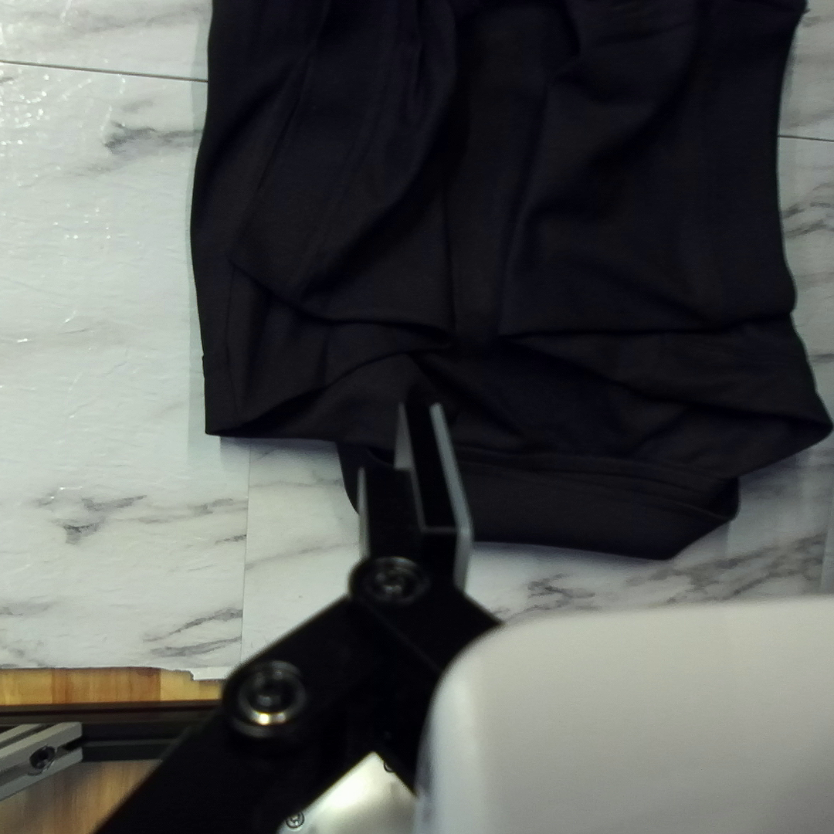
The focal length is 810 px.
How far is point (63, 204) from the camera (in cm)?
35.7
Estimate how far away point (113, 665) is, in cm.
38.9
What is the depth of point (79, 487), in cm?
37.4
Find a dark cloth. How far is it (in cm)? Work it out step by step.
Location: (487, 235)
Opposite edges: (195, 279), (791, 279)
Size in the image = 791 - 195 = 596 px
True size ≈ 27.7 cm
Depth = focal length · true size / size in the image = 810 · 27.7 / 596 = 37.6 cm
